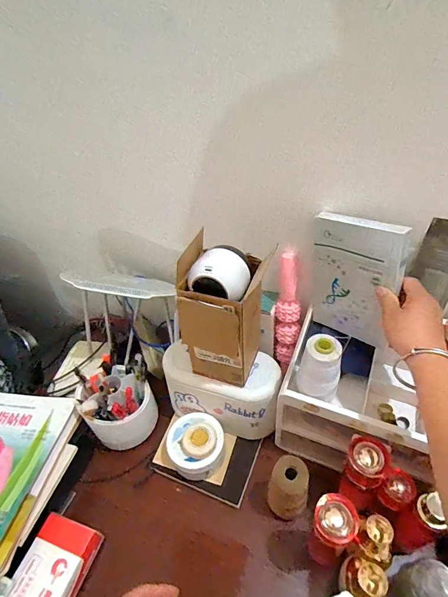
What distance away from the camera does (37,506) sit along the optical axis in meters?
0.504

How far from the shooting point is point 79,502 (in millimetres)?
588

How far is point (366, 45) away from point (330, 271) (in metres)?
0.281

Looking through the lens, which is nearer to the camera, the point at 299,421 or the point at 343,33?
the point at 343,33

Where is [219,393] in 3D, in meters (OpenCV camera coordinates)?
(-0.007, 0.156, 0.564)

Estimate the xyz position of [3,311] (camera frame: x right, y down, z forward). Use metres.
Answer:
(-0.539, 0.031, 0.843)

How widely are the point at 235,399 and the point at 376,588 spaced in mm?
280

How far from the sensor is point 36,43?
1.811 feet

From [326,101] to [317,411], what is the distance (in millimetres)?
413

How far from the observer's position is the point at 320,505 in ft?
1.336

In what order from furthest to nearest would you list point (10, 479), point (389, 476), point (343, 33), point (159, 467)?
point (159, 467) > point (10, 479) > point (389, 476) > point (343, 33)

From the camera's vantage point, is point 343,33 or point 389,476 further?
point 389,476

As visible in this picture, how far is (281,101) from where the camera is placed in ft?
1.507

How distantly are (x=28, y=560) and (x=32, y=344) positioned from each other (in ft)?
1.690

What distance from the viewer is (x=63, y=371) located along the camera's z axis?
0.731 metres

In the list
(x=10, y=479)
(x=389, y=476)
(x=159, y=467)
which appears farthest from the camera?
(x=159, y=467)

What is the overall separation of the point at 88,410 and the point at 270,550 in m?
0.340

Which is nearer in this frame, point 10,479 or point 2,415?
point 10,479

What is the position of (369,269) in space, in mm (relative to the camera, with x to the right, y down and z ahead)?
(196, -40, 467)

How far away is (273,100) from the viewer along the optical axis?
0.459 m

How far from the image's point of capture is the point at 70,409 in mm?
577

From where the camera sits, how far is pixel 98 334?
2.521 feet

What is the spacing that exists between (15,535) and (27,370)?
18.38 inches
